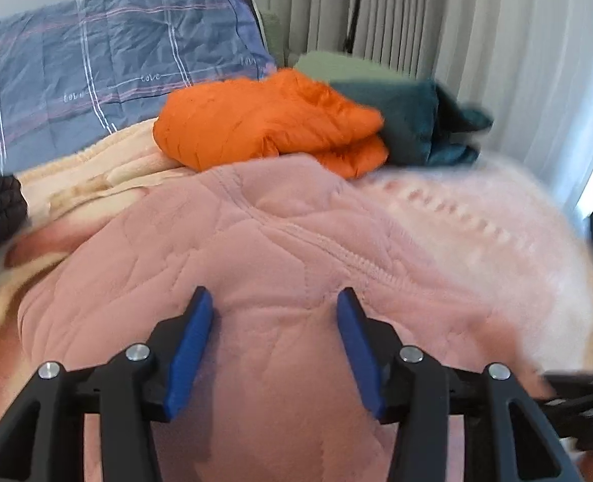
<question>what is distance of the spot at (x=291, y=330) to the camera
Give it in cm. Answer in a sentence.</question>
<answer>The distance from the camera to the spot at (x=291, y=330) comes out to 11.7 cm.</answer>
<question>Range to the spot at (x=272, y=205) (cm)? Answer in a sentence.</question>
<answer>In this image, the depth of the spot at (x=272, y=205) is roughly 16.7 cm.</answer>
<question>Tell me the distance between the spot at (x=54, y=256) and the spot at (x=272, y=205). Give it in cm. Answer in a sentence.</question>
<answer>The actual distance between the spot at (x=54, y=256) and the spot at (x=272, y=205) is close to 23.1 cm.</answer>
<question>What's the depth of the spot at (x=54, y=256) in this frame (cm)? Answer in a sentence.</question>
<answer>The spot at (x=54, y=256) lies at roughly 23.3 cm from the camera.</answer>
<question>Estimate depth: the spot at (x=320, y=77). Give it in cm. Answer in a sentence.</question>
<answer>The camera is separated from the spot at (x=320, y=77) by 102.2 cm.</answer>
<question>Along the viewing direction, how far away is the spot at (x=210, y=56) (cm)? Answer in a sentence.</question>
<answer>The spot at (x=210, y=56) appears at a camera distance of 89.7 cm.</answer>
<question>Guess how far the spot at (x=90, y=59) is from the lens. Give it in cm. Answer in a sentence.</question>
<answer>As far as I can tell, the spot at (x=90, y=59) is 66.0 cm from the camera.</answer>
<question>Estimate the distance between the camera and the spot at (x=107, y=199). Give it in cm. Answer in a sentence.</question>
<answer>In this image, the depth of the spot at (x=107, y=199) is roughly 32.1 cm.</answer>
